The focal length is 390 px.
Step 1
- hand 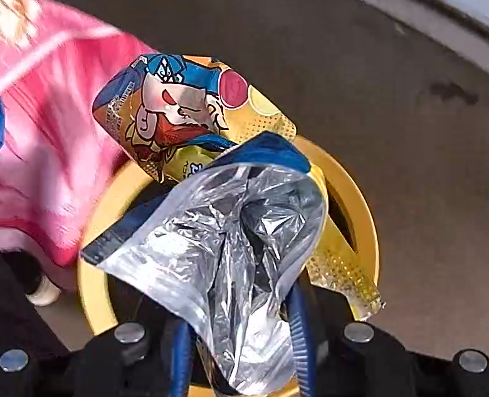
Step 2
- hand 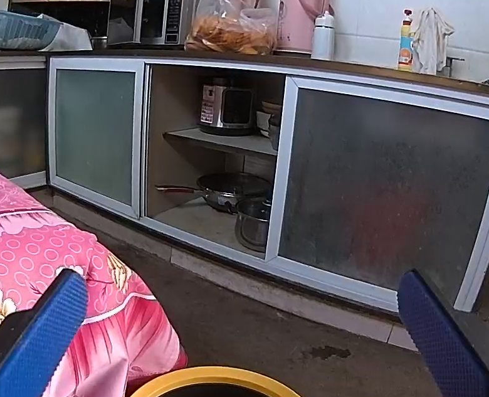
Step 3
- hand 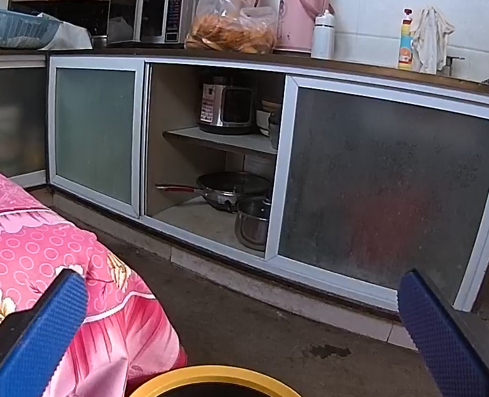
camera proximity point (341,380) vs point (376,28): point (341,380)
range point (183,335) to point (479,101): 97.1cm
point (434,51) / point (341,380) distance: 96.9cm
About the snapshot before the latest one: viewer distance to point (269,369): 93.7cm
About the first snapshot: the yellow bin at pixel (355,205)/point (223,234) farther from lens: the yellow bin at pixel (355,205)
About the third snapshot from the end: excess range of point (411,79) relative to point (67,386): 65.6cm
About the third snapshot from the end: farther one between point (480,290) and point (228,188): point (480,290)
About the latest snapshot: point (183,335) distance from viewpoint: 102.6cm
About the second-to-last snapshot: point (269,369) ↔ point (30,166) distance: 139.8cm
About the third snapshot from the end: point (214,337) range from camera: 10.1cm
